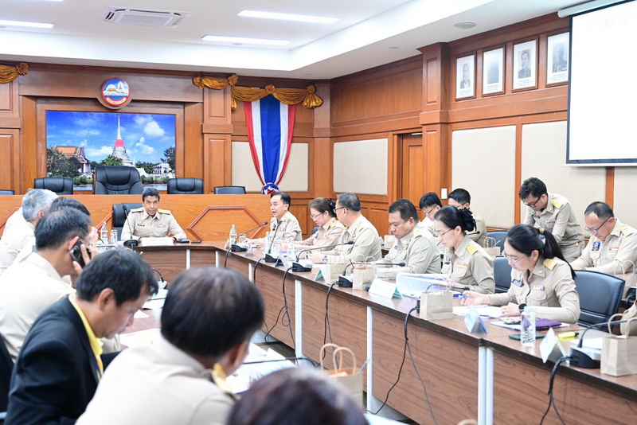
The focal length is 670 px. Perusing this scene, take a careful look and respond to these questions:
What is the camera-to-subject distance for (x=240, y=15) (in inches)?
301

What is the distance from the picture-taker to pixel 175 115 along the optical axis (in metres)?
10.1

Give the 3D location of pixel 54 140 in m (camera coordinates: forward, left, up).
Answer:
(9.58, 3.80, 1.04)

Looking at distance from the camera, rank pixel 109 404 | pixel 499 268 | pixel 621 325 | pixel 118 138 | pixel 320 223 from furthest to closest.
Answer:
pixel 118 138 > pixel 320 223 > pixel 499 268 > pixel 621 325 > pixel 109 404

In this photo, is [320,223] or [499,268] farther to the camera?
[320,223]

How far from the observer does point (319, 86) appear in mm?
10766

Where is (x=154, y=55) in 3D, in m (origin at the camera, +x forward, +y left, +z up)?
(9.21, 2.28, 2.18)

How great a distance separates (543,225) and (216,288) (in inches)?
203

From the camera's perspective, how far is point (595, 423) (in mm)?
2195

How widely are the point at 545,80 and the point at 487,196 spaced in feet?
4.76

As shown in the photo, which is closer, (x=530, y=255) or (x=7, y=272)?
(x=7, y=272)

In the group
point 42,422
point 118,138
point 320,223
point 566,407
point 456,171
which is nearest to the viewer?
point 42,422

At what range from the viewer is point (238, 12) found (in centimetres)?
750

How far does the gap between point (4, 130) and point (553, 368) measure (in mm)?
8759

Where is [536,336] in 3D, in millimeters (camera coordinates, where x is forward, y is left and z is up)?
(2654, -869, -494)

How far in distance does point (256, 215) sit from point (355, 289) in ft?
14.5

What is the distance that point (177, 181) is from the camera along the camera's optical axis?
8852 millimetres

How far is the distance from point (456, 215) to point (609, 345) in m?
1.81

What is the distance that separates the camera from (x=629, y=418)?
2055 millimetres

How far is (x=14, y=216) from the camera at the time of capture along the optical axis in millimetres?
4645

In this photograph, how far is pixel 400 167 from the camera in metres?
9.17

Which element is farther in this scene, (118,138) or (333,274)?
(118,138)

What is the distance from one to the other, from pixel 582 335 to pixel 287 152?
866 centimetres
